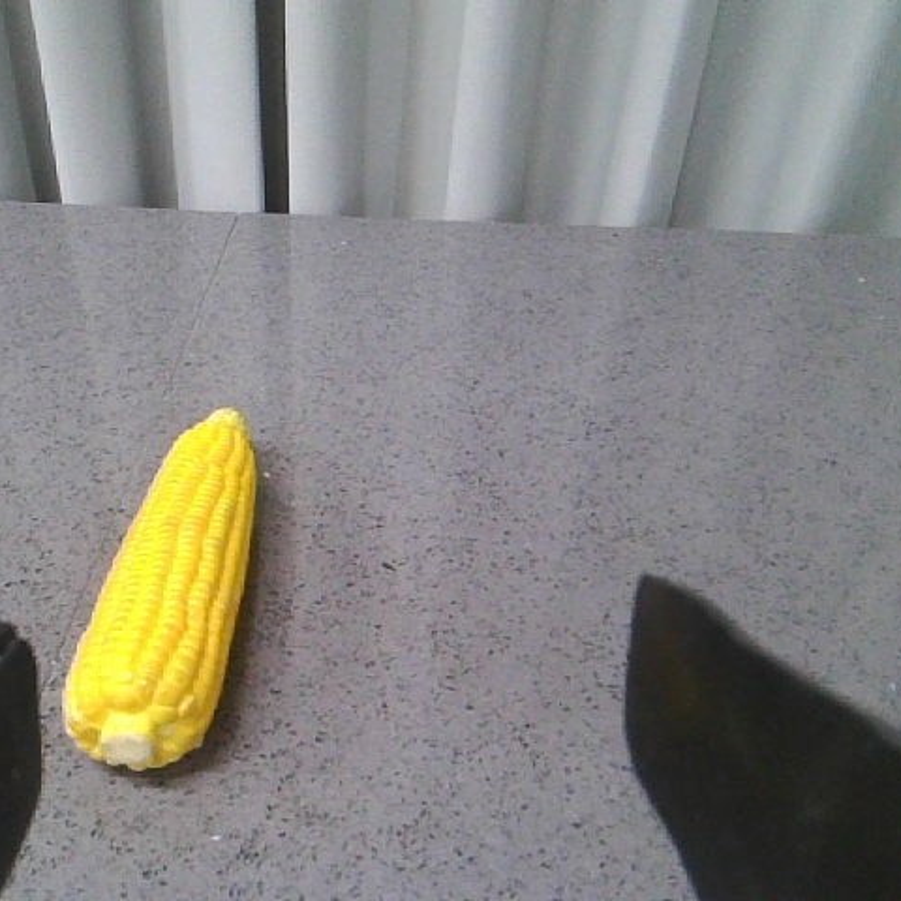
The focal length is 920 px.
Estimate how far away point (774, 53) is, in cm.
61.9
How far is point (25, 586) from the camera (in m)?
0.379
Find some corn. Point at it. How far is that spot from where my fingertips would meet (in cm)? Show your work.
Where the fingertips would meet: at (344, 682), depth ≈ 11.7 cm
Corn: at (149, 667), depth ≈ 28.8 cm
Ahead = object depth - fingertip depth = 28.8 - 11.7 = 17.1 cm
Right of the fingertips ≈ -5.6 cm
Down from the fingertips ≈ 4.2 cm
Distance = √(ahead² + right² + down²) = √(17.1² + (-5.6)² + 4.2²) = 18.5 cm
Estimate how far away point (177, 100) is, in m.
0.666
